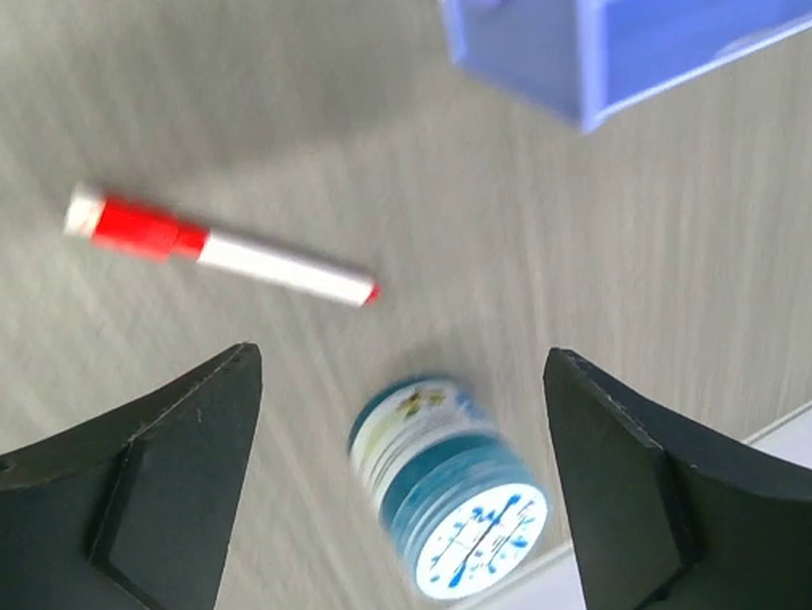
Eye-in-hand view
What is the lateral distance, with direction, from the gripper tips to the blue-lidded pot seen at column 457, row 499?

2.0 cm to the right

How much reach is still needed along the approach axis to get level with the light blue tray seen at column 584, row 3?

6.2 cm

Is the light blue tray left or right of the gripper, and by how much?

4.4 cm to the right

